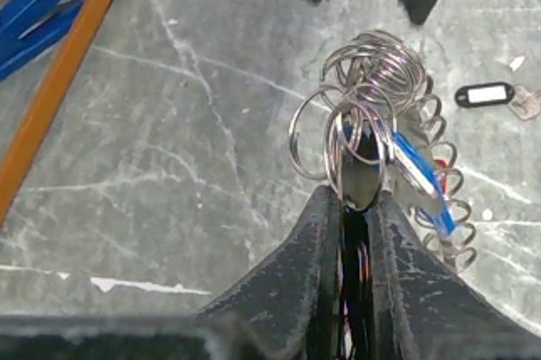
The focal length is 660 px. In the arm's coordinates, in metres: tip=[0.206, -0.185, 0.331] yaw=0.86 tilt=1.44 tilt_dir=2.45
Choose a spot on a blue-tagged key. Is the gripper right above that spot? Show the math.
Blue-tagged key: pixel (420, 189)
Going straight down, the gripper lands at: (370, 206)
Gap right in the image: about 0.011 m
Gap up in the image: about 0.002 m
Image right, in the arm's axes = (cos(yaw), sin(yaw)) = (cos(0.86), sin(0.86)) = (0.652, 0.758)
Image up, in the arm's axes = (-sin(yaw), cos(yaw)) = (-0.758, 0.652)
Move = gap right * image right + gap up * image up = 0.011 * (0.652, 0.758) + 0.002 * (-0.758, 0.652) = (0.006, 0.010) m
New position = tip + move = (0.206, -0.185) + (0.006, 0.010) = (0.212, -0.175) m
Length of the move = sqrt(0.006^2 + 0.010^2) = 0.012 m
Lined up (within 0.02 m)? 0.012 < 0.02, so yes
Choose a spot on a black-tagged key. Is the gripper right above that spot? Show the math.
Black-tagged key: pixel (488, 96)
Going straight down, the gripper lands at: (370, 206)
Gap right in the image: about 0.047 m
Gap up in the image: about 0.248 m
Image right, in the arm's axes = (cos(yaw), sin(yaw)) = (cos(0.86), sin(0.86)) = (0.652, 0.758)
Image up, in the arm's axes = (-sin(yaw), cos(yaw)) = (-0.758, 0.652)
Move = gap right * image right + gap up * image up = 0.047 * (0.652, 0.758) + 0.248 * (-0.758, 0.652) = (-0.157, 0.197) m
New position = tip + move = (0.206, -0.185) + (-0.157, 0.197) = (0.049, 0.012) m
Length of the move = sqrt((-0.157)^2 + 0.197^2) = 0.252 m
Lined up (within 0.02 m)? 0.252 >= 0.02, so no
